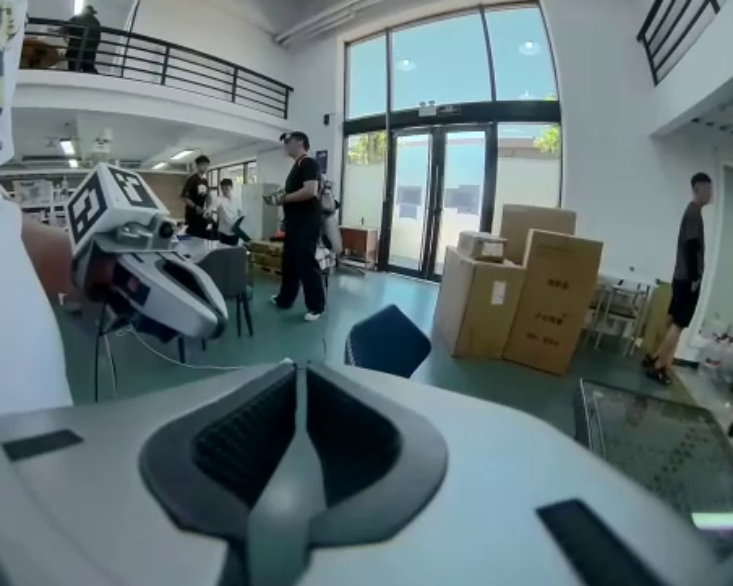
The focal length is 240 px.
At what distance from the camera does the chair located at column 393, row 336 appear?
Options: 2.58m | 1.49m | 0.86m
=> 0.86m
For my depth test, please say which of pixel column 432, row 190 and pixel column 299, row 249 is the farther object.
Options: pixel column 432, row 190 | pixel column 299, row 249
=> pixel column 432, row 190
Which is closer: pixel column 148, row 129, pixel column 240, row 338?
Options: pixel column 240, row 338 | pixel column 148, row 129
=> pixel column 240, row 338
Which lies at a shorter distance from the camera: pixel column 172, row 187 or pixel column 355, row 67?
Options: pixel column 172, row 187 | pixel column 355, row 67
=> pixel column 355, row 67
For this image, determine the depth of pixel column 107, row 286.
Options: 0.14m | 0.26m | 0.94m | 0.49m
=> 0.14m
How far is the chair located at column 393, row 336 from pixel column 240, row 338?
Options: 1.60m | 1.07m
=> 1.60m
